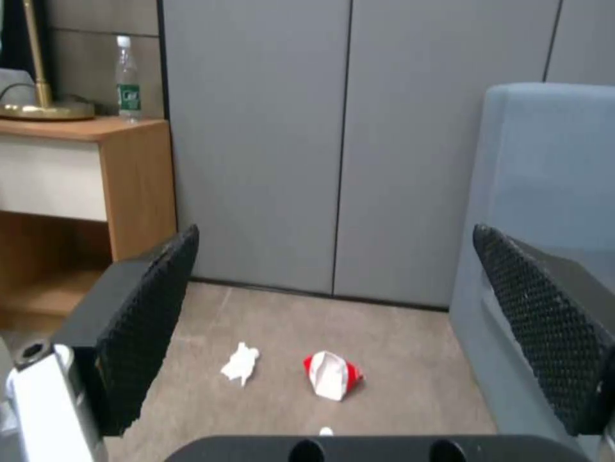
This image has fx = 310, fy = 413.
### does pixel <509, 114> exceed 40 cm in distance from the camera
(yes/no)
yes

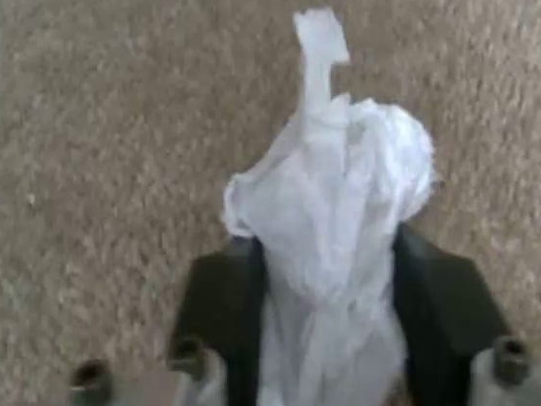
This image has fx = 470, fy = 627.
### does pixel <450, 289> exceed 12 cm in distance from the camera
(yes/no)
no

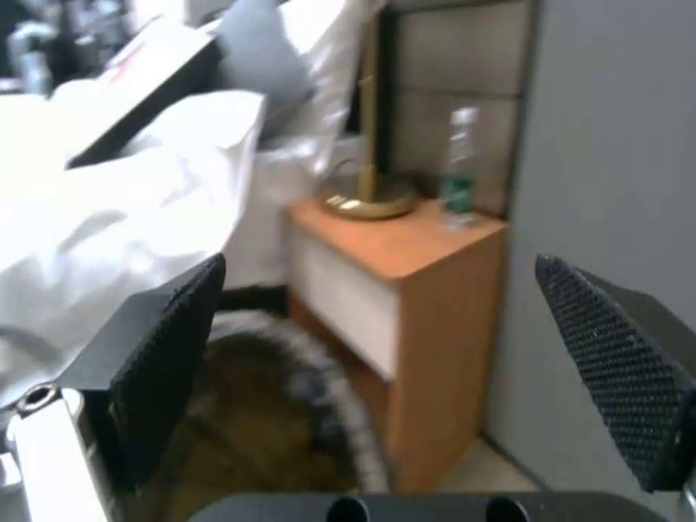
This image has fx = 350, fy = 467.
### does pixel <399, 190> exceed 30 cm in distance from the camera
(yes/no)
yes

